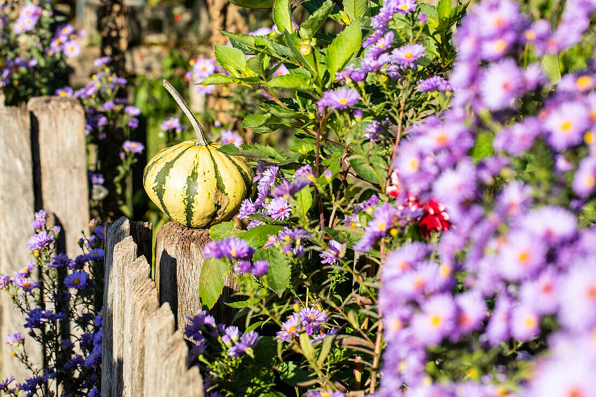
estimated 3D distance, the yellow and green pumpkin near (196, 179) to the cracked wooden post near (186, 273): 0.103 metres
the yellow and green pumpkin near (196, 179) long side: 0.166 metres
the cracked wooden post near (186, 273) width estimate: 0.078 metres
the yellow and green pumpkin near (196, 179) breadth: 0.093 metres
